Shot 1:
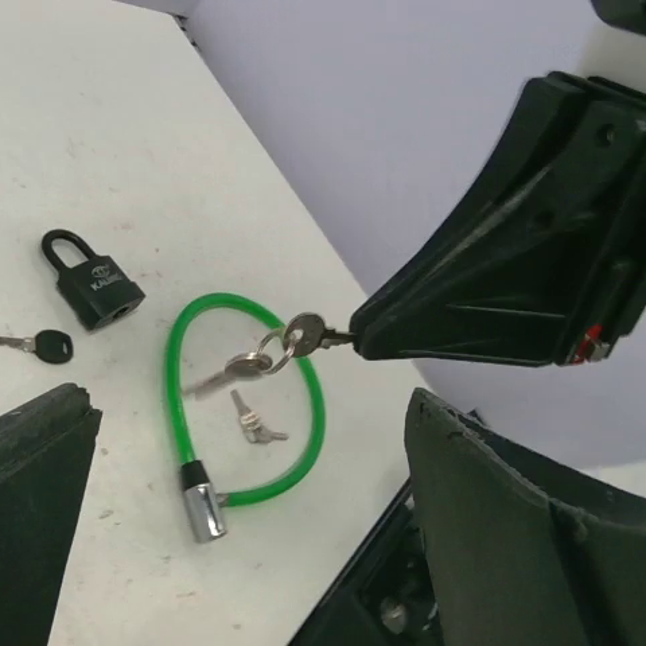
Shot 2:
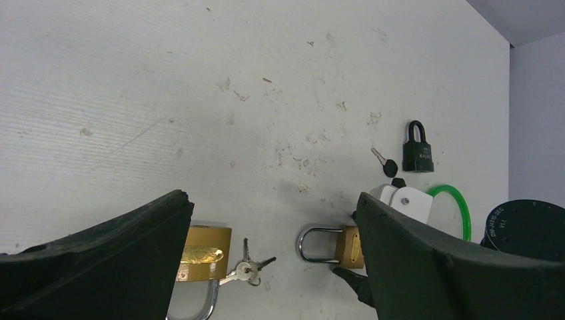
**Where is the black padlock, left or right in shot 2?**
right

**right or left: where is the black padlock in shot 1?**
left

